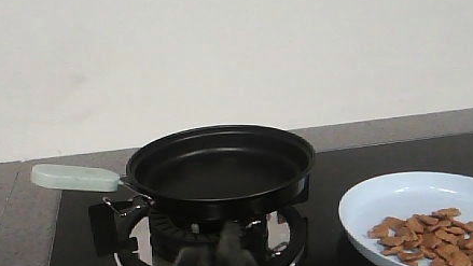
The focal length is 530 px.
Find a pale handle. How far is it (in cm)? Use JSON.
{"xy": [74, 179], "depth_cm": 38.2}
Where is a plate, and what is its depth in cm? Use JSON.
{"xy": [392, 197], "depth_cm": 54.1}
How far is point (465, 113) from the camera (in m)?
0.804
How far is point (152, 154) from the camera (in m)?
0.505
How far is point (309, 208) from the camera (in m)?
0.551
